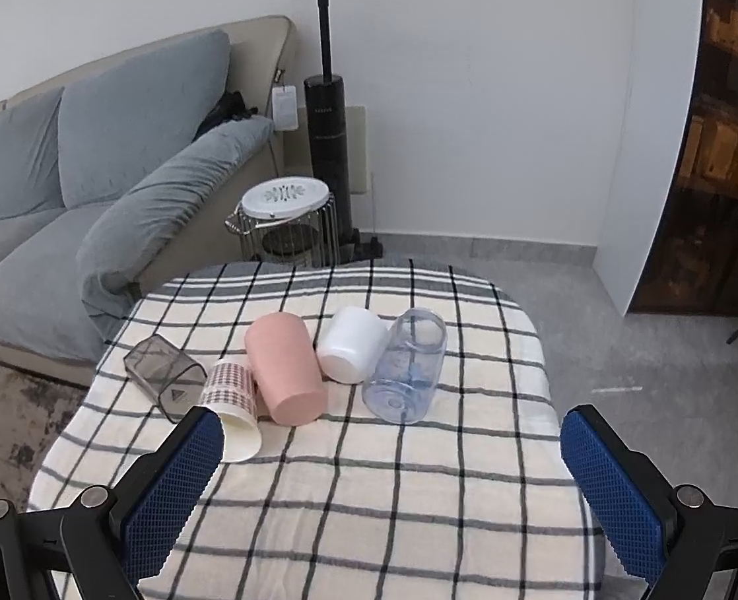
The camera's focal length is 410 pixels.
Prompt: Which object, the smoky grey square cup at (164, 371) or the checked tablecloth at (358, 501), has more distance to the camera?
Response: The smoky grey square cup.

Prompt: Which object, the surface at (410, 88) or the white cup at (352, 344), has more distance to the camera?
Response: The surface at (410, 88).

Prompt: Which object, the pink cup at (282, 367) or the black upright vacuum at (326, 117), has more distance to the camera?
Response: The black upright vacuum.

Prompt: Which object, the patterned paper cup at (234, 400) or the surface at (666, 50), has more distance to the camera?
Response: The surface at (666, 50).

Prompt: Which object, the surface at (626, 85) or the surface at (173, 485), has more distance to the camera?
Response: The surface at (626, 85).

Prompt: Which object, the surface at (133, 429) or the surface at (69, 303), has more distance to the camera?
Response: The surface at (69, 303).

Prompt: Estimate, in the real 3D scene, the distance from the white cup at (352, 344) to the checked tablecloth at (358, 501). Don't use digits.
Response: Sixteen centimetres.

